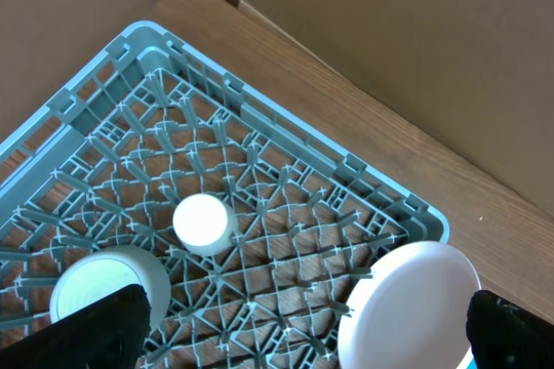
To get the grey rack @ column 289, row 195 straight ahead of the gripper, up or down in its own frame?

In the gripper's own frame, the vertical direction toward the grey rack @ column 289, row 195 is down.

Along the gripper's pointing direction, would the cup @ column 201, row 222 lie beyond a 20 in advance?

No

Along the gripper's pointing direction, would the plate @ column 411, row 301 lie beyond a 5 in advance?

Yes

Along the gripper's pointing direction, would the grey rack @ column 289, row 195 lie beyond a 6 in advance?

Yes

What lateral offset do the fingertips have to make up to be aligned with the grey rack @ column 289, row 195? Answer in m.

Measured sideways from the fingers, the position of the grey rack @ column 289, row 195 is 0.030 m left.

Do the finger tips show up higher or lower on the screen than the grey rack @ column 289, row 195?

The finger tips are lower in the shot.

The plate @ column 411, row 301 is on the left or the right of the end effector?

Relative to the gripper, the plate @ column 411, row 301 is on the right.

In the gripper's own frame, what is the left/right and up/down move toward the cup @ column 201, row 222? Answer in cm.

The sideways and vertical offset from the gripper's axis to the cup @ column 201, row 222 is 11.7 cm left and 12.3 cm down.

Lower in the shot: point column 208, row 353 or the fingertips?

Point column 208, row 353 is lower in the shot.

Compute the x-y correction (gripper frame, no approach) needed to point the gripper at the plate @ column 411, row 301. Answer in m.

The in-plane displacement from the gripper axis to the plate @ column 411, row 301 amounts to 0.120 m right and 0.222 m down.

